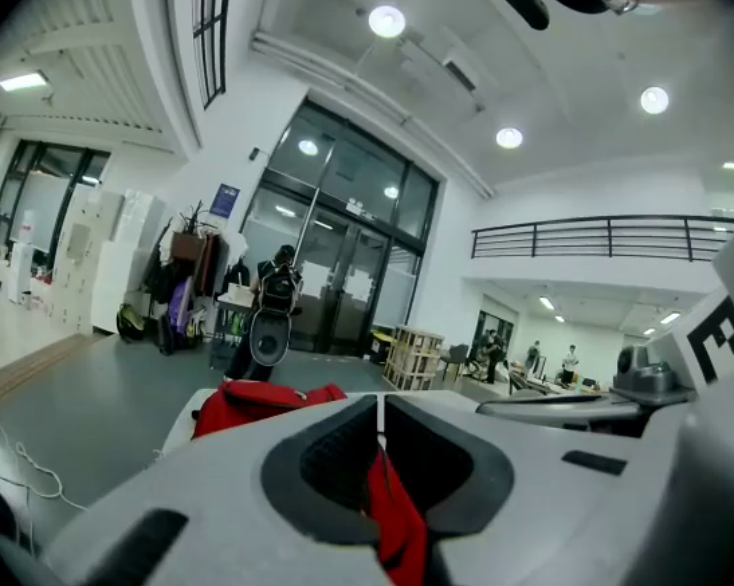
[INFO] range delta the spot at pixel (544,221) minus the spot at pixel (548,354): -217 cm
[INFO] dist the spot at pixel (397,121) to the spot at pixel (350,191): 177 cm
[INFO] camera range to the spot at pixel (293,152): 296 cm
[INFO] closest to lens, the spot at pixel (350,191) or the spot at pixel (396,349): the spot at pixel (396,349)
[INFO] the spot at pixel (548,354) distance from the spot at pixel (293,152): 913 cm
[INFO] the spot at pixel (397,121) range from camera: 330 cm
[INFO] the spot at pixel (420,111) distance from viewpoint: 324 cm
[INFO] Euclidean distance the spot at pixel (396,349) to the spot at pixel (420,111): 459 cm
